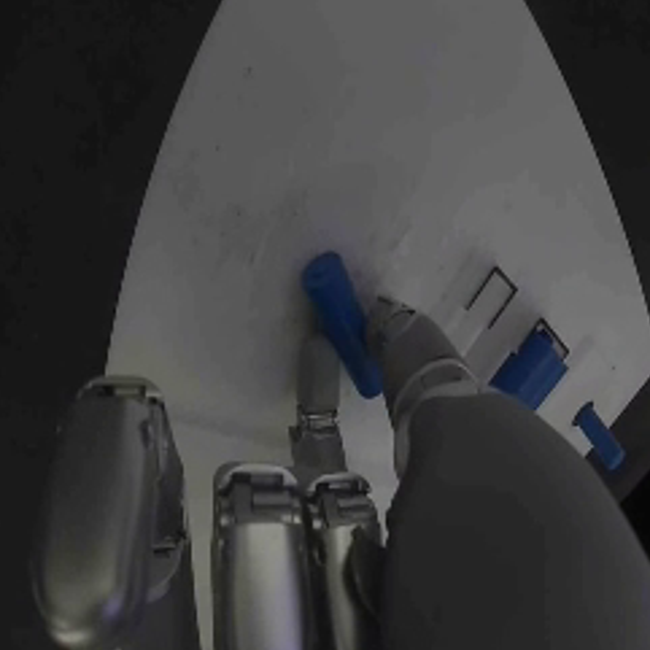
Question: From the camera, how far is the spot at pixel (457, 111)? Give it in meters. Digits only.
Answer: 0.120

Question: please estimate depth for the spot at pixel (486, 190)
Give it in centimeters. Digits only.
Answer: 13.6

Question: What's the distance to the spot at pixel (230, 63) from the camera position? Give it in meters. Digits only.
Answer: 0.097

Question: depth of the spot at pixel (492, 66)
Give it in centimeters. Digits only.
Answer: 11.5

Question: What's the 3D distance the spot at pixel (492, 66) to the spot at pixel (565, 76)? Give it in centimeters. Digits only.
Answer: 4.1

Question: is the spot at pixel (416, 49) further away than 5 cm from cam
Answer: Yes.

